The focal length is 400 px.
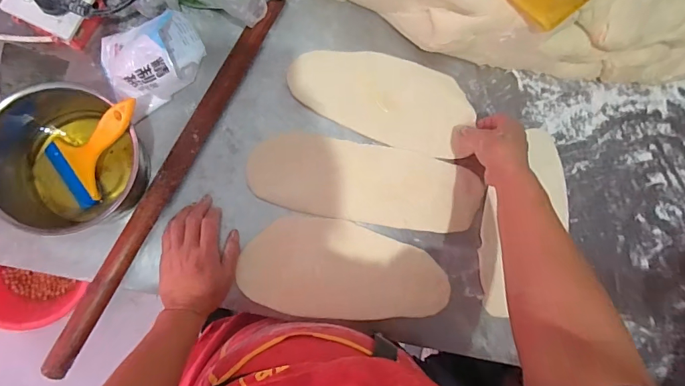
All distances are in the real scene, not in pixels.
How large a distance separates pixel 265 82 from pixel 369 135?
166mm

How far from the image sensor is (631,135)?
67.9cm

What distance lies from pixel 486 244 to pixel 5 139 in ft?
1.983

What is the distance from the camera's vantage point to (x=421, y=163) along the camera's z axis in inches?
23.06

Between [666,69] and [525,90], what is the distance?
19.8cm

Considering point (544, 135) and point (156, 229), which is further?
point (544, 135)

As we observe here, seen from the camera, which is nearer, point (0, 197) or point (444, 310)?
point (0, 197)

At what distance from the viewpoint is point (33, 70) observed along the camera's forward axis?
456 mm

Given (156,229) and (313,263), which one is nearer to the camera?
(156,229)

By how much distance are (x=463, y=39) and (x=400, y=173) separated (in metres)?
0.198

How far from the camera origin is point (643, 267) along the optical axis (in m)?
0.652

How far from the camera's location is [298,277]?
542mm

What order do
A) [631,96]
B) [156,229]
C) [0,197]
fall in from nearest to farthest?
[0,197] → [156,229] → [631,96]

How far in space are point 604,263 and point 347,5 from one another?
535mm

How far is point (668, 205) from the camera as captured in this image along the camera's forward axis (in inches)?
26.66

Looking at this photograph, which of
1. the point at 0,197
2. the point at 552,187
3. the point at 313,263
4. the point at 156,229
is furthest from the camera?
the point at 552,187

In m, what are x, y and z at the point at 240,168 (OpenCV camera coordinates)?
(-0.137, -0.033, 0.518)

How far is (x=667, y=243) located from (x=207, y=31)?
2.451ft

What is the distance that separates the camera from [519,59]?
0.603 m

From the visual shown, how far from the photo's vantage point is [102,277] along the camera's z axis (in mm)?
449

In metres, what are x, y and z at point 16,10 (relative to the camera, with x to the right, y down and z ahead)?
(-0.383, -0.214, 0.421)

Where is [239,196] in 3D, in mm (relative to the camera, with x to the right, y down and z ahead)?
(-139, 4, 520)

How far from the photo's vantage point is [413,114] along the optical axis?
59.9 centimetres
